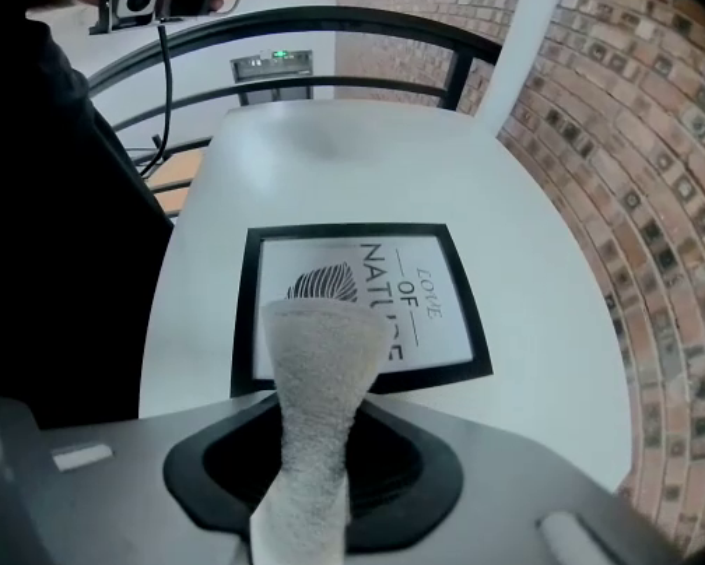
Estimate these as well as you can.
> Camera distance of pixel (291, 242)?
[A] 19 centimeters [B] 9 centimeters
[A]
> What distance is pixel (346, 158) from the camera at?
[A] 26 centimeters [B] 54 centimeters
[A]
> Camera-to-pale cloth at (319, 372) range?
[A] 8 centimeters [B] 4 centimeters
[A]
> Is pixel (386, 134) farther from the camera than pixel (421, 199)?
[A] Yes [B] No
[A]
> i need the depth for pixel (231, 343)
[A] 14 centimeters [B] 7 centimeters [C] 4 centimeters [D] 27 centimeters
[A]
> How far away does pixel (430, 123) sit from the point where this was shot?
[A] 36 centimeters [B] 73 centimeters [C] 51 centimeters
[A]
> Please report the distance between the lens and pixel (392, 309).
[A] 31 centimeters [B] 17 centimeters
[B]
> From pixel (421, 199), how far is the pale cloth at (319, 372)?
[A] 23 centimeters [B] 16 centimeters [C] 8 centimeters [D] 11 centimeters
[A]
